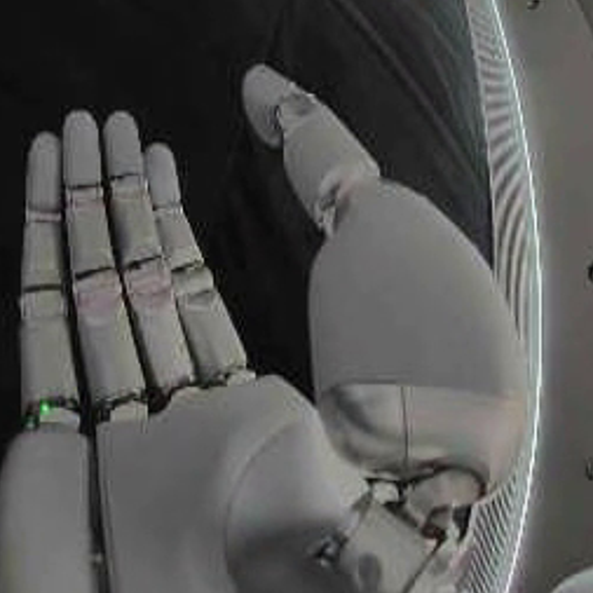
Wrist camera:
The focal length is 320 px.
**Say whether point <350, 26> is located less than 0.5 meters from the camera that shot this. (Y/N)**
N.

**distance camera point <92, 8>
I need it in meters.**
0.406

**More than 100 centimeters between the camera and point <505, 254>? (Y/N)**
Y.

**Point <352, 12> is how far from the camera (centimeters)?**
89.2

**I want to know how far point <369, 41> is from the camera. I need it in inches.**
37.2

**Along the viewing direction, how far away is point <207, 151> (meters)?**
0.581

